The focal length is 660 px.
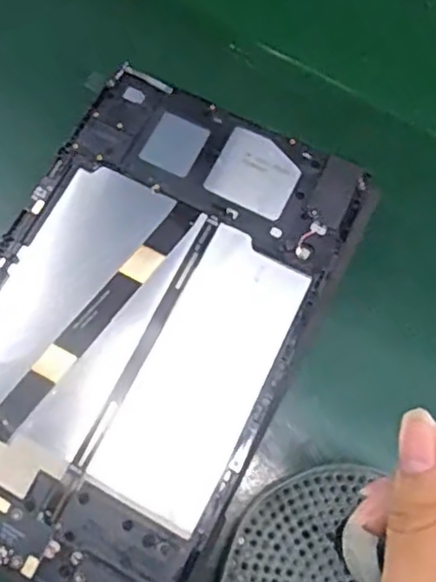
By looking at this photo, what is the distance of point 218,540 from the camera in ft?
1.05

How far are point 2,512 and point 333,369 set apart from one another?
170 mm

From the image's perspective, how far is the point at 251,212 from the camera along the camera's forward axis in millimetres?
334

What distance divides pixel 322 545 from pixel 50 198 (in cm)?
20.7

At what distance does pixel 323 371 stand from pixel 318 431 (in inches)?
1.15

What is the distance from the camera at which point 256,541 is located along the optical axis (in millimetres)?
315

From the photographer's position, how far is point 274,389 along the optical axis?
31.4 cm

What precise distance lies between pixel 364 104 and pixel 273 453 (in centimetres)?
20.0

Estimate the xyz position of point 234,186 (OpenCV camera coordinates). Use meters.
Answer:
(0.008, -0.055, 0.338)

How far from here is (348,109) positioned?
1.250 feet

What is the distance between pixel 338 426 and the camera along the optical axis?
1.121ft

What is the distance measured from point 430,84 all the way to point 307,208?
130 millimetres

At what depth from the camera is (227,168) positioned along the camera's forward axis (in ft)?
1.12

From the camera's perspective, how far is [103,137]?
34.1 centimetres

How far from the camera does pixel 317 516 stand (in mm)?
317

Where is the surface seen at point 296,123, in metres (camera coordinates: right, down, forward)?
(0.045, -0.098, 0.381)

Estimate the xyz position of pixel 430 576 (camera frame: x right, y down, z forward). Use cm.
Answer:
(5.5, 7.4, 18.8)
